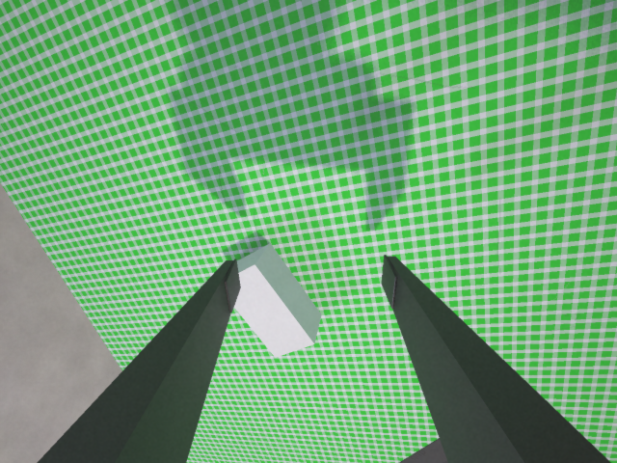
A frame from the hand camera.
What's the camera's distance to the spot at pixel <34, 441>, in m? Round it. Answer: roughly 0.46 metres
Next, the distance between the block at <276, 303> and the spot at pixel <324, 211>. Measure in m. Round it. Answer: roughly 0.07 metres
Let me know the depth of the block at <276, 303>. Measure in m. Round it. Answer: roughly 0.18 metres
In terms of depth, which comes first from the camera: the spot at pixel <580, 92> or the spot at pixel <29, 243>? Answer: the spot at pixel <580, 92>
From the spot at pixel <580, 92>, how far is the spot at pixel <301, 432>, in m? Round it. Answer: roughly 0.34 metres
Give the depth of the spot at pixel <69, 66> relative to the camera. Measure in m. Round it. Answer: roughly 0.18 metres
